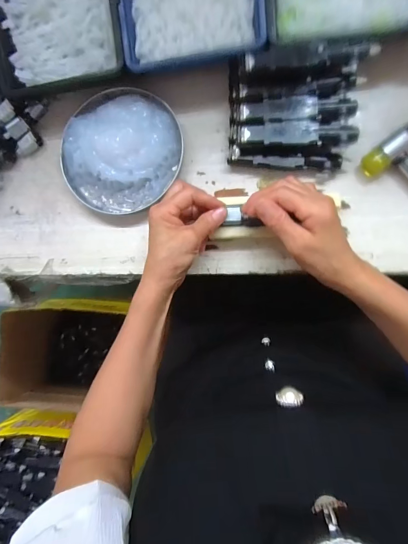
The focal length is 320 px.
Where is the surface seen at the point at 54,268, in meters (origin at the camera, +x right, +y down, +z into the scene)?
(-0.184, -0.004, 0.397)

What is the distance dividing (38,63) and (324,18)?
1.013 feet

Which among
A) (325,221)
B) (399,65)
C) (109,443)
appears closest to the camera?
(325,221)

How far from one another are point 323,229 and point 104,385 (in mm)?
252

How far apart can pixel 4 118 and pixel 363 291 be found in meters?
0.442

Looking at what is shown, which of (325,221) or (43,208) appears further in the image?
(43,208)

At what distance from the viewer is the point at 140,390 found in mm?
326

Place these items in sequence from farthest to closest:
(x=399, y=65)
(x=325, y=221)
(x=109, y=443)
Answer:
(x=399, y=65)
(x=109, y=443)
(x=325, y=221)

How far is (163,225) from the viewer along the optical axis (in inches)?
12.08

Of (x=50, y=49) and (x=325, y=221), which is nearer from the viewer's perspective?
(x=325, y=221)

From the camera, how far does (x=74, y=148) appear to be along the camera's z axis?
14.90 inches

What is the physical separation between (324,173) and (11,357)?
72.1 centimetres

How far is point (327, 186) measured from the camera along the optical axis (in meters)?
0.362

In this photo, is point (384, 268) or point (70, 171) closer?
point (384, 268)

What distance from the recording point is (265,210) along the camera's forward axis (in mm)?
290

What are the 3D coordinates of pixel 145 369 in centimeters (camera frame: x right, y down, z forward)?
(-6.0, 9.9, 32.7)

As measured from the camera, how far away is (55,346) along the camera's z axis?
2.730 ft

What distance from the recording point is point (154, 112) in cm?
37.1

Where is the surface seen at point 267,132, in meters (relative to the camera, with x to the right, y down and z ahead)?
(0.066, -0.143, 0.331)

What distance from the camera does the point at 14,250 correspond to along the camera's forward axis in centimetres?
40.6

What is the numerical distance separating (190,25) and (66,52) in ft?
0.478

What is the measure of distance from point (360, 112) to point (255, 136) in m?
0.129

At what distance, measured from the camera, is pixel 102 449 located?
0.301 meters
